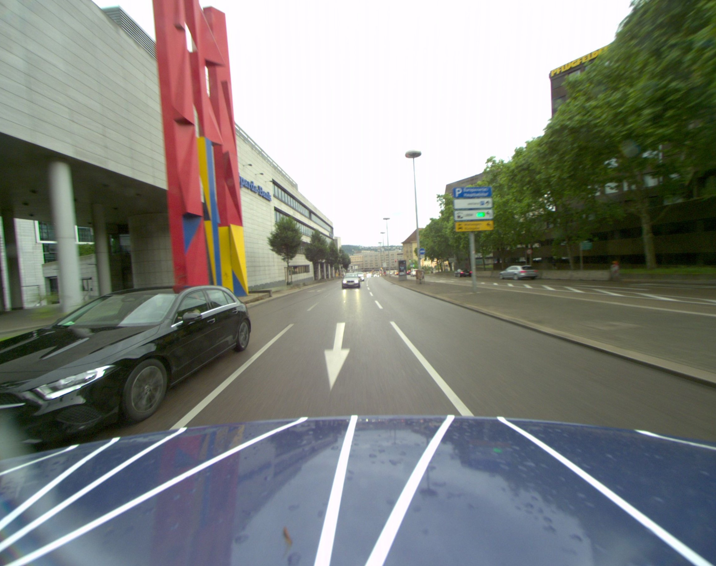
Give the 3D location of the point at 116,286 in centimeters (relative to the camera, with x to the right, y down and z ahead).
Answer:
(-2419, 30, 2827)

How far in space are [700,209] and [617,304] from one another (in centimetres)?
2273

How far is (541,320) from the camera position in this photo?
7.64 m

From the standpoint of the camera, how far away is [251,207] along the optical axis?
3031 cm

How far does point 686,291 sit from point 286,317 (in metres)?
17.7

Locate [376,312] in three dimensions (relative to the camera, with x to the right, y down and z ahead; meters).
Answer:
(0.70, 1.13, 11.05)

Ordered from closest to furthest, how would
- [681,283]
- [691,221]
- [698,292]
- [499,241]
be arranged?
1. [698,292]
2. [681,283]
3. [691,221]
4. [499,241]

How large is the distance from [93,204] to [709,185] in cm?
4899

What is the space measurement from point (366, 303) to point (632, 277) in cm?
2081

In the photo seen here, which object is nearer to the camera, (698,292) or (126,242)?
(698,292)

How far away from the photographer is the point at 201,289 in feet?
39.8

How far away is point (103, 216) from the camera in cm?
2035

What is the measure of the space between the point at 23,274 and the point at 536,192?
133ft

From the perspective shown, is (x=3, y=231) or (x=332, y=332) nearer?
(x=332, y=332)

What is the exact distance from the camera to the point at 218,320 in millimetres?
4849

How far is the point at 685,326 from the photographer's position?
19.6 ft

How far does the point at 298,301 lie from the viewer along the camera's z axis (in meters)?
16.8

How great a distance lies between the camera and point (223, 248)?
15.8 m

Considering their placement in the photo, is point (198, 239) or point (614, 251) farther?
point (614, 251)

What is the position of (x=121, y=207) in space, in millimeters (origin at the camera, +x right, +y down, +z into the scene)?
(-17931, -5729, 21245)

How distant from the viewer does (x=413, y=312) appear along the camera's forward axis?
10.6 meters

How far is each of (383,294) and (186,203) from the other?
1186 centimetres

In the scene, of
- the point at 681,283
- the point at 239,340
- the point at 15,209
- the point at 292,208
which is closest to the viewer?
the point at 239,340
